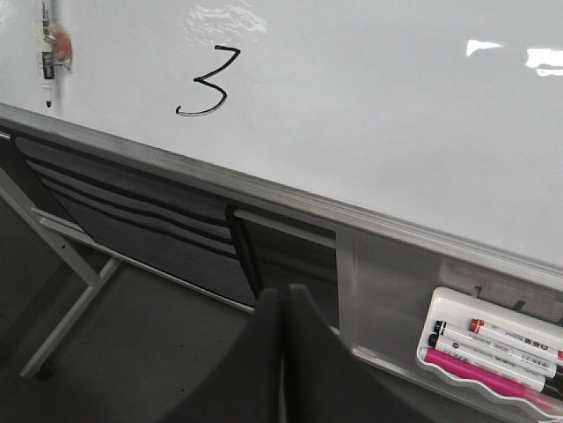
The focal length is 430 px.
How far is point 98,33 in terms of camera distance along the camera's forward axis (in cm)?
42.6

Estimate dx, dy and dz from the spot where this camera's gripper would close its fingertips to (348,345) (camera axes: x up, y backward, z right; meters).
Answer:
(-0.202, -0.589, 0.103)

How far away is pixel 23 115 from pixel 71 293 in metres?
0.894

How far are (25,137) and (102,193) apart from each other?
0.139m

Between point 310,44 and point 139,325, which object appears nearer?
point 310,44

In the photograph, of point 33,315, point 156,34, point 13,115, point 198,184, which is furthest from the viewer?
point 33,315

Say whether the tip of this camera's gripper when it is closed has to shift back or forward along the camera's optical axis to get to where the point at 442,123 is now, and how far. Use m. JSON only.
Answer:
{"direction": "forward", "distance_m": 0.199}

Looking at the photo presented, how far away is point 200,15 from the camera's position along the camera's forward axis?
0.374m

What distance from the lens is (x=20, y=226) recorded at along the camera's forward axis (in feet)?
3.393

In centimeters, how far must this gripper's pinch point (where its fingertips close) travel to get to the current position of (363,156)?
25.0

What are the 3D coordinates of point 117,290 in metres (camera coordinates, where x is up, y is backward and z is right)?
(-0.266, -1.315, -0.508)

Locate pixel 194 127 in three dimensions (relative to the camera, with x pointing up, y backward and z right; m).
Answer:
(0.072, -0.412, -0.086)

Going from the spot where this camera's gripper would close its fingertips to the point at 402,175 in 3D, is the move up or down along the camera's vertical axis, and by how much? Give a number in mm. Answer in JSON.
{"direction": "up", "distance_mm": 53}

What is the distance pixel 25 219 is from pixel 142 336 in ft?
1.478

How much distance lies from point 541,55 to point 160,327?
117.1 centimetres

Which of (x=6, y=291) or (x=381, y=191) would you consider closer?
(x=381, y=191)

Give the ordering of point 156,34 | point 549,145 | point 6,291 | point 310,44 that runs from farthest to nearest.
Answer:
1. point 6,291
2. point 156,34
3. point 310,44
4. point 549,145

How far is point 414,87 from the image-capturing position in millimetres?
316

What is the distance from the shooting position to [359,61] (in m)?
0.327

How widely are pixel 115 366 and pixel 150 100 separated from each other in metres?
0.992

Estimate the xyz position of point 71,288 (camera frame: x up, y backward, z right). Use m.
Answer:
(-0.249, -1.256, -0.617)

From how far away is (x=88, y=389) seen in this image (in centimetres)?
115.7

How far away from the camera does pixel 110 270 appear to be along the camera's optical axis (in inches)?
50.45

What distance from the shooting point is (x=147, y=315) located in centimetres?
125.4

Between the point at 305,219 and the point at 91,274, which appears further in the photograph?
the point at 91,274

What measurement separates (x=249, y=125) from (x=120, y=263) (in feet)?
3.505

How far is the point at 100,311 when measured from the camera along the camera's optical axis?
4.207 feet
